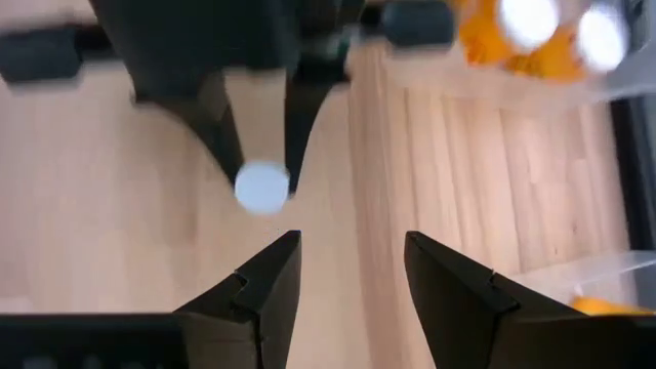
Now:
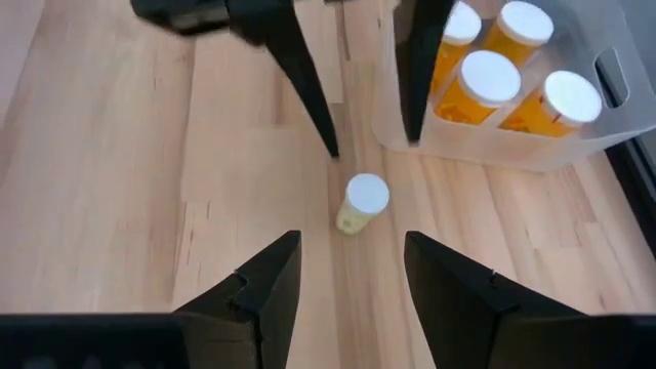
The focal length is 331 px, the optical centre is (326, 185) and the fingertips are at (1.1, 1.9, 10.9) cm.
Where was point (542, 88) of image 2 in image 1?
[575, 26]
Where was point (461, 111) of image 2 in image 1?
[488, 49]
